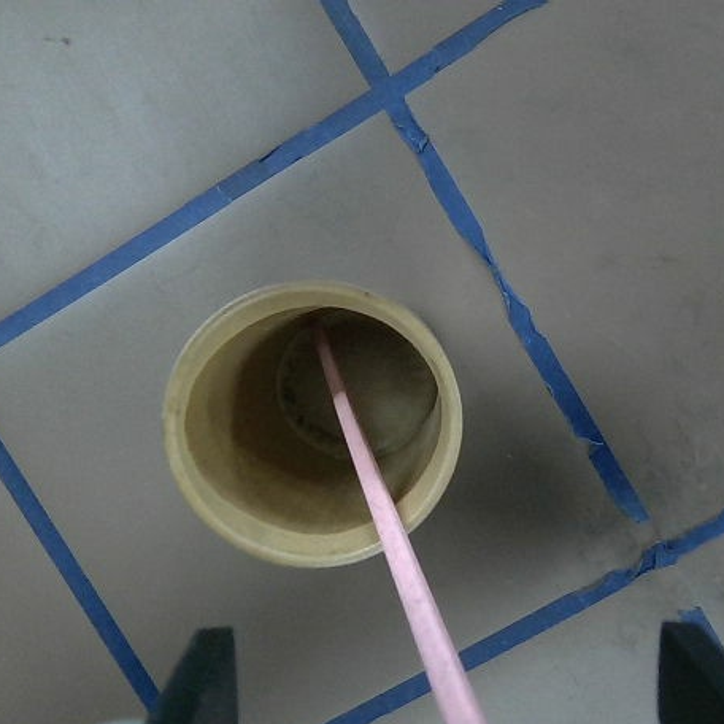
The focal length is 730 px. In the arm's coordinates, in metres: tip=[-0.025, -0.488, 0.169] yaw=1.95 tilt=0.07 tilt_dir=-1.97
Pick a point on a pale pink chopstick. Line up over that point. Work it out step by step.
Pale pink chopstick: at (465, 721)
Spot straight below the gripper: (444, 652)
Gap right in the image: about 0.003 m
Gap up in the image: about -0.006 m
Image right, in the arm's axes = (cos(yaw), sin(yaw)) = (cos(1.95), sin(1.95)) = (-0.370, 0.929)
Image up, in the arm's axes = (-sin(yaw), cos(yaw)) = (-0.929, -0.370)
Move = gap right * image right + gap up * image up = 0.003 * (-0.370, 0.929) + (-0.006) * (-0.929, -0.370) = (0.004, 0.005) m
New position = tip + move = (-0.025, -0.488) + (0.004, 0.005) = (-0.021, -0.483) m
Distance to move = sqrt(0.004^2 + 0.005^2) = 0.006 m
Lined up before moving (within 0.02 m)? 0.006 < 0.02, so yes
